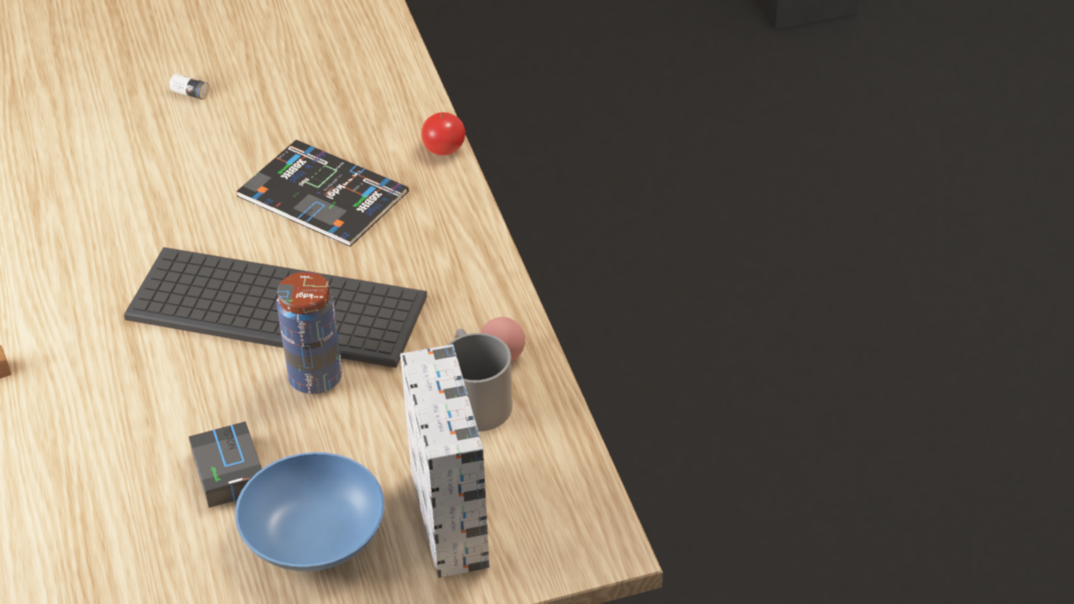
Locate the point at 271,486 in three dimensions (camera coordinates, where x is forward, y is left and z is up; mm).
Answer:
(2190, 302, -209)

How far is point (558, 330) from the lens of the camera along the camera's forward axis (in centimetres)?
334.3

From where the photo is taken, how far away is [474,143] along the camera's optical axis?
3.717 metres

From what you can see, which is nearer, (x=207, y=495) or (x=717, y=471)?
(x=207, y=495)

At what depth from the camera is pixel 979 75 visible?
384.7 cm

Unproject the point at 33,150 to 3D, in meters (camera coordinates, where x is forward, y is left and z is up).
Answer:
(2.670, 0.699, 0.210)

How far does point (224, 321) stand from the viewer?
2.394 m

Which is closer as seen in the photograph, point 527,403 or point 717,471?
point 527,403

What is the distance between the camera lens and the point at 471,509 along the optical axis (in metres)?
2.054

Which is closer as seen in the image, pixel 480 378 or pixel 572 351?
pixel 480 378

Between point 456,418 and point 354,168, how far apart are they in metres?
0.686

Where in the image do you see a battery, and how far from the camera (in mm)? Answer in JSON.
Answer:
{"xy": [189, 86], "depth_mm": 2733}

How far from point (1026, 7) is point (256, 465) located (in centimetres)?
239.0

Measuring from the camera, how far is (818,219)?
139.42 inches

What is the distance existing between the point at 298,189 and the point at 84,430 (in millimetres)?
479

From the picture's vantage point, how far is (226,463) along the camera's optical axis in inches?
86.90

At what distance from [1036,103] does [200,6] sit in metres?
1.723

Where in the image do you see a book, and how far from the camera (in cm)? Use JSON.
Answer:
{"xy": [322, 192], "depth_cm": 258.1}

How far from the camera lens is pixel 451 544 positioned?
2.085 m
